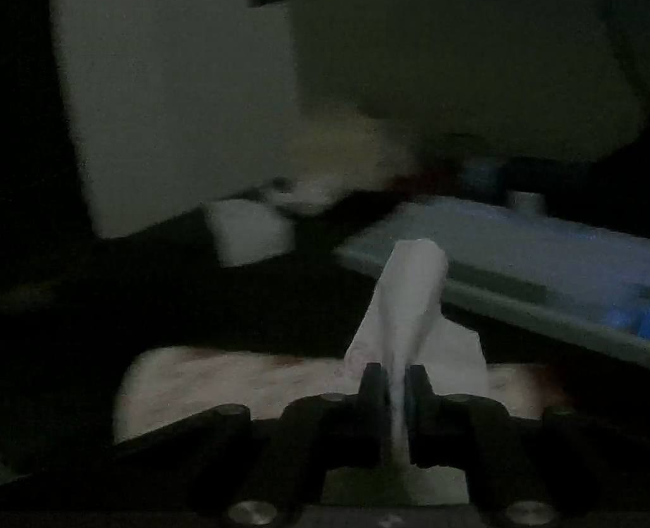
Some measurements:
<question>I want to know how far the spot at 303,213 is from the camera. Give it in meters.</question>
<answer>0.590 m</answer>
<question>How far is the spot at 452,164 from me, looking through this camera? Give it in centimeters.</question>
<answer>57.9 cm</answer>
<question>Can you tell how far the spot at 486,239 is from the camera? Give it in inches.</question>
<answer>15.5 in</answer>
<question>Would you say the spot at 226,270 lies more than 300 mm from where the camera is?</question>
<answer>yes</answer>
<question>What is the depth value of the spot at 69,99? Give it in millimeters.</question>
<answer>1138 mm</answer>
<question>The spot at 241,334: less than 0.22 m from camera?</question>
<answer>no</answer>
